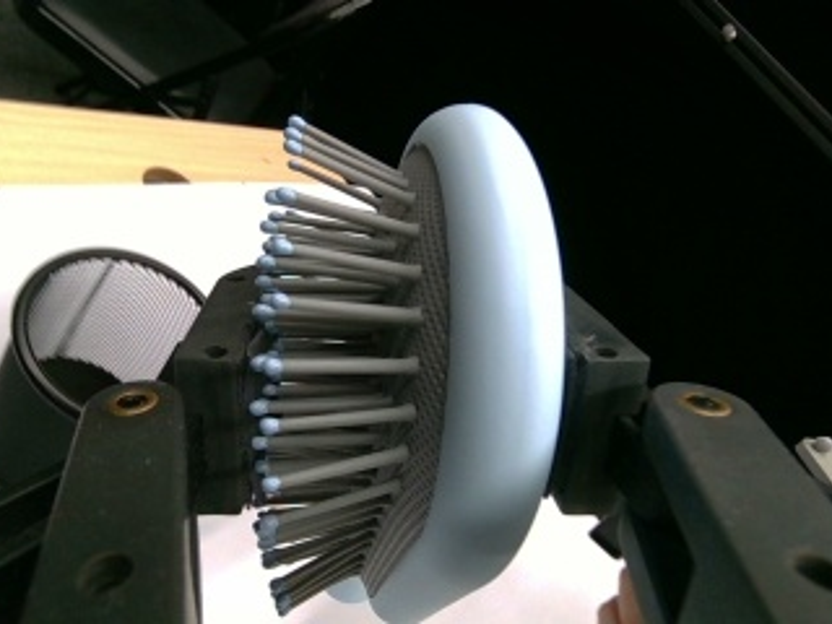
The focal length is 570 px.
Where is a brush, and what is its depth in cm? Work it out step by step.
Location: (409, 341)
Edges: (250, 362), (562, 362)
Apparent size = 562 - 250 = 312 px
Physical size ≈ 4.5 cm
Distance = focal length × physical size / apparent size = 570 × 4.5 / 312 = 8.2 cm
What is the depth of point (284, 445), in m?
0.086
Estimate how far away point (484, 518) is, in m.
0.077
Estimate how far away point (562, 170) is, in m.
1.080
